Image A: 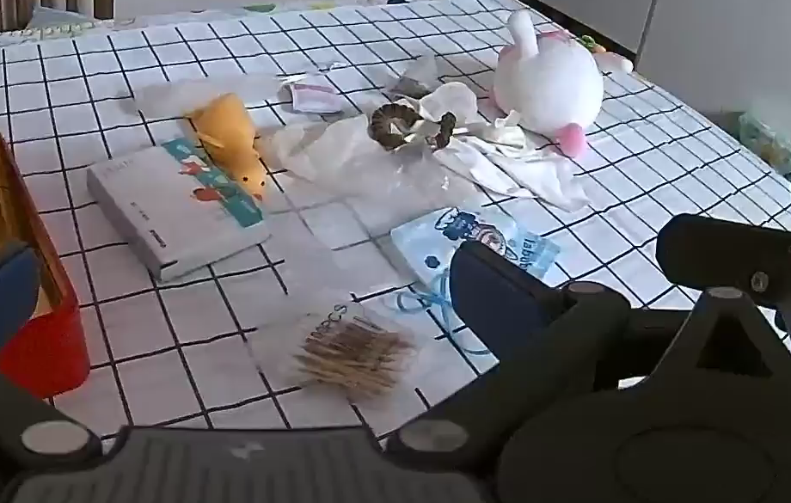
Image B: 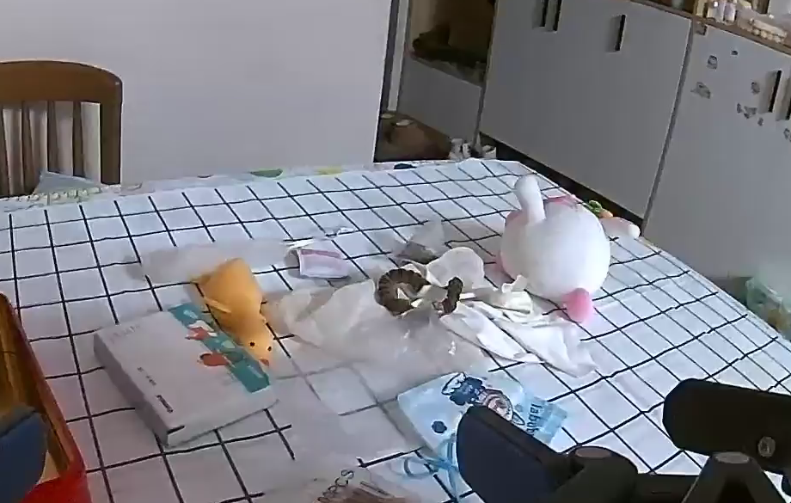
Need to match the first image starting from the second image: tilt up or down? down
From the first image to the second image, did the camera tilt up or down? up
